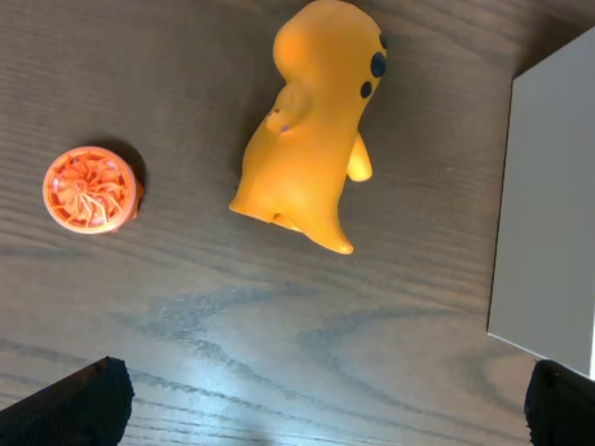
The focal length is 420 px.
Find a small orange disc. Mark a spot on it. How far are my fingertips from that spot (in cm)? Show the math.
Where the fingertips would meet: at (319, 381), depth ≈ 9.5 cm
Small orange disc: at (93, 191), depth ≈ 24.5 cm
Forward = object depth - fingertip depth = 24.5 - 9.5 = 15.0 cm
Right of the fingertips ≈ -13.4 cm
Down from the fingertips ≈ -5.8 cm
Straight-line distance = √(forward² + right² + down²) = √(15.0² + (-13.4)² + (-5.8)²) = 20.9 cm
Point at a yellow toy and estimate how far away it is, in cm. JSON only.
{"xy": [307, 148], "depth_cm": 22.0}
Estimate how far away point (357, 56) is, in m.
0.227
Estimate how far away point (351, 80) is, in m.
0.228
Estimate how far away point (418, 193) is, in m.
0.296
